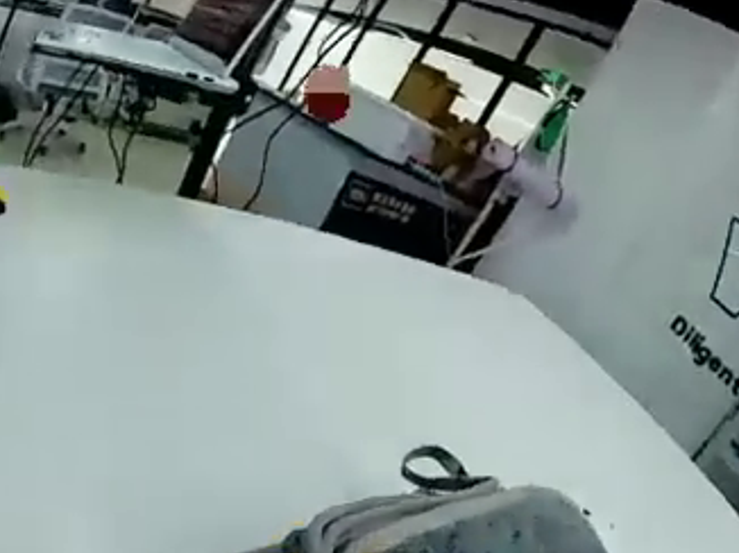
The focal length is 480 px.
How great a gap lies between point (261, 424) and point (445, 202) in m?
2.31

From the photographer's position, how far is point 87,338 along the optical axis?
0.24 meters

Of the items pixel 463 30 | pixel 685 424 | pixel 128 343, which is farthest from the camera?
pixel 463 30

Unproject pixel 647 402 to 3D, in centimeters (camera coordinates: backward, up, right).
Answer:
(-221.2, -63.1, 152.5)

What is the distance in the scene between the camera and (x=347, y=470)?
10.61 inches

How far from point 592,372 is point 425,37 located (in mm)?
4251

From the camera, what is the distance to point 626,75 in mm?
2342

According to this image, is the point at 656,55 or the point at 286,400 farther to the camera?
the point at 656,55

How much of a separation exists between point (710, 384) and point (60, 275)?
2.77m

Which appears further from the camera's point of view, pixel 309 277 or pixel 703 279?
pixel 703 279

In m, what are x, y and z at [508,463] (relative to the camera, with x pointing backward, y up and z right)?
(-0.376, -0.158, 0.123)

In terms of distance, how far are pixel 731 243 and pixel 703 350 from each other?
599 mm

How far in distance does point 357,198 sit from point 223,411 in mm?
2001

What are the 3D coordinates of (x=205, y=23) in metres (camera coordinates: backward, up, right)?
(-0.653, 0.412, -0.249)

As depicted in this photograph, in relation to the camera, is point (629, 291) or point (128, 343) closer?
point (128, 343)

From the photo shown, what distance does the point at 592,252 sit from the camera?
8.020 feet

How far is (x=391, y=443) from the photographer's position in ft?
1.04

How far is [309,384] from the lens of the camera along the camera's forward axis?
0.33 meters

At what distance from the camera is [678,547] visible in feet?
1.32

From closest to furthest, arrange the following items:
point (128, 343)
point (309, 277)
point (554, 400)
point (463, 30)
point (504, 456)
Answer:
1. point (128, 343)
2. point (504, 456)
3. point (309, 277)
4. point (554, 400)
5. point (463, 30)

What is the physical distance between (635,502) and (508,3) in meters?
4.21

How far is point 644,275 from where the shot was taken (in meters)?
2.28

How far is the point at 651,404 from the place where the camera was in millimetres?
2196
